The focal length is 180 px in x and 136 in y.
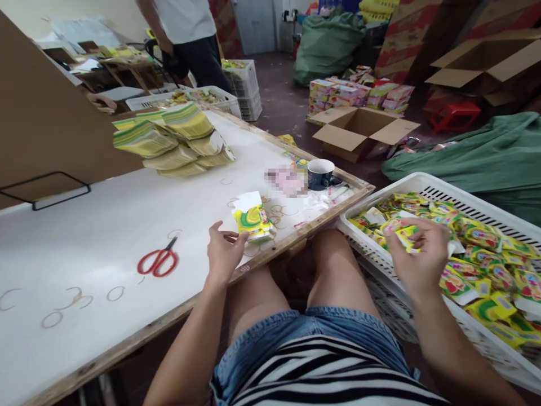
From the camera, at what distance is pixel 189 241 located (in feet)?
1.56

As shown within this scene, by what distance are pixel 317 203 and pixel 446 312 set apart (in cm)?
35.1

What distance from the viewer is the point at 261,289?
0.46 meters

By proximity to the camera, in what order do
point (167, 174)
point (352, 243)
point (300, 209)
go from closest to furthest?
1. point (300, 209)
2. point (352, 243)
3. point (167, 174)

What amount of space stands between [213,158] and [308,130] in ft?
5.22

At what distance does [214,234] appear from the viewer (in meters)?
0.37

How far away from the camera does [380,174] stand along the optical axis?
1459 mm

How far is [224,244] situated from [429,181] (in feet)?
2.37

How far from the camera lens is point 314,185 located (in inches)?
20.60

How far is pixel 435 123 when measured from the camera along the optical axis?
1684 millimetres

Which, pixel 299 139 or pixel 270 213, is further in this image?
pixel 299 139

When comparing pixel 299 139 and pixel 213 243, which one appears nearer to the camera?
pixel 213 243

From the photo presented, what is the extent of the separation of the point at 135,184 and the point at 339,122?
152.2 cm

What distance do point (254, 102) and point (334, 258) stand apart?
2181 millimetres

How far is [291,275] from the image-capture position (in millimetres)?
689

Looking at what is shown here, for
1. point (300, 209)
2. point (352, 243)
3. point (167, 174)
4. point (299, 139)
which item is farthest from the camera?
point (299, 139)

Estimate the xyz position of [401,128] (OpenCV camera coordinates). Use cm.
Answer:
(96.4, -72.3, 125.4)

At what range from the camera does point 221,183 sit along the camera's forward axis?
0.61 meters

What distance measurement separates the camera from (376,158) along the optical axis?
1527 mm

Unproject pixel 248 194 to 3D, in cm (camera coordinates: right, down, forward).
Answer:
(-5.8, -3.0, 51.1)

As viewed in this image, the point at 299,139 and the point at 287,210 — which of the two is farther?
the point at 299,139

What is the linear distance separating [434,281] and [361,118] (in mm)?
1877

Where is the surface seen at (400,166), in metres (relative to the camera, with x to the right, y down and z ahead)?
(0.907, -0.339, 1.176)
